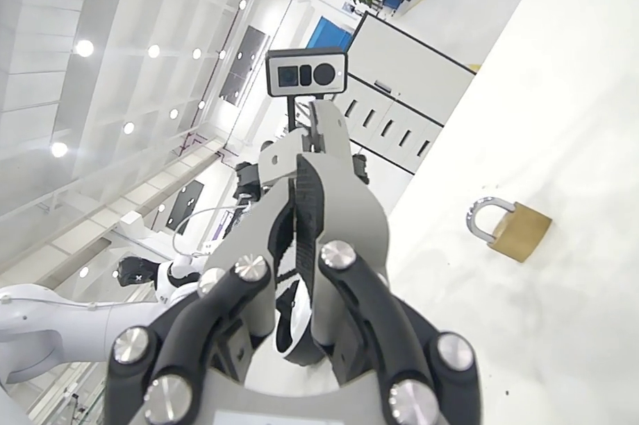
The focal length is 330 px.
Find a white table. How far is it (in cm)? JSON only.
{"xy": [627, 103], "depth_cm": 23.4}
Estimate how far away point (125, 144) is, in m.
5.200
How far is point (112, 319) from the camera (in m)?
0.459
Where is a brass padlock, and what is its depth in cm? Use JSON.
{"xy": [519, 231], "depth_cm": 26.6}
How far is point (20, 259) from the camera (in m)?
4.084
